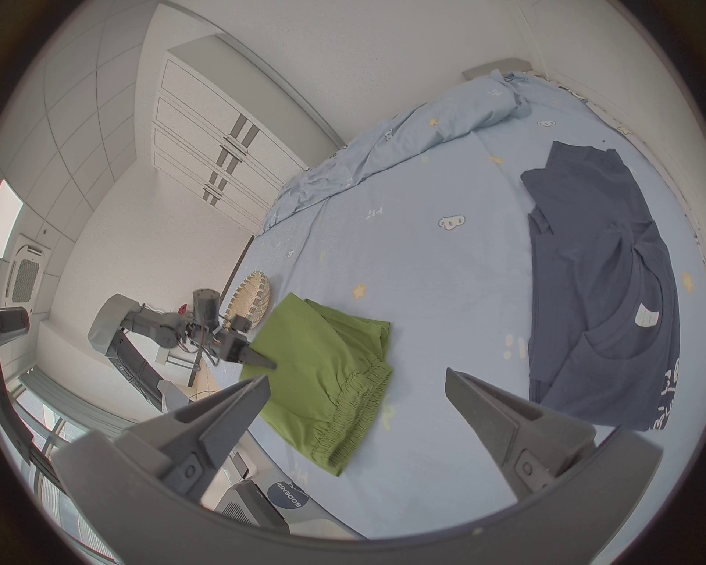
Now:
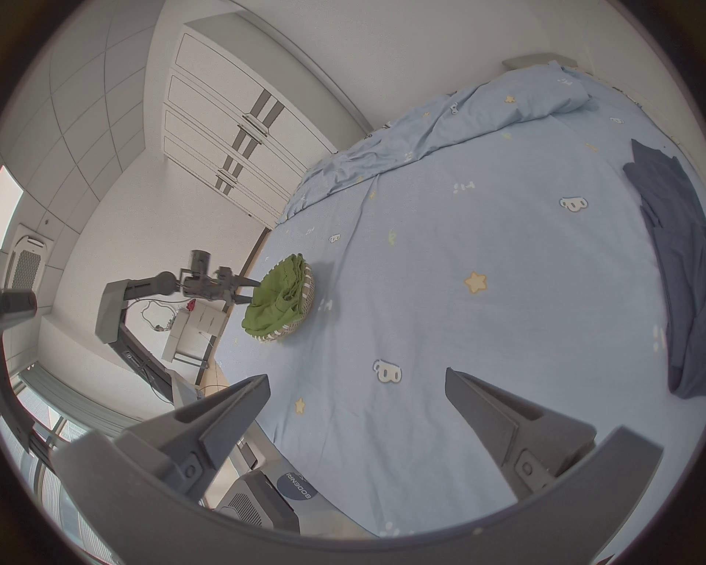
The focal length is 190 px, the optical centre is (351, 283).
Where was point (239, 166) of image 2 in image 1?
[224, 180]
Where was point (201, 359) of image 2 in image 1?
[193, 362]
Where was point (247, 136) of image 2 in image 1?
[229, 154]
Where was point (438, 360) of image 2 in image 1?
hidden
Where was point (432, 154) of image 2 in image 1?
[367, 180]
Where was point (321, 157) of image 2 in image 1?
[294, 174]
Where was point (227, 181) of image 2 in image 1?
[213, 194]
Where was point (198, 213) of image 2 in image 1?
[187, 222]
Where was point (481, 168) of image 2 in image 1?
[393, 194]
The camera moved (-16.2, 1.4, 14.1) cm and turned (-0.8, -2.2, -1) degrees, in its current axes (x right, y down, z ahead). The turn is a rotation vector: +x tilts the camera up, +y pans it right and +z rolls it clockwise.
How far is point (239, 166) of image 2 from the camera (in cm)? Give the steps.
In image 1: (224, 180)
Lens distortion: too large to triangulate
Estimated depth: about 146.1 cm
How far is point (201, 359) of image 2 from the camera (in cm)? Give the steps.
In image 1: (193, 362)
Lens distortion: too large to triangulate
Estimated depth: about 257.0 cm
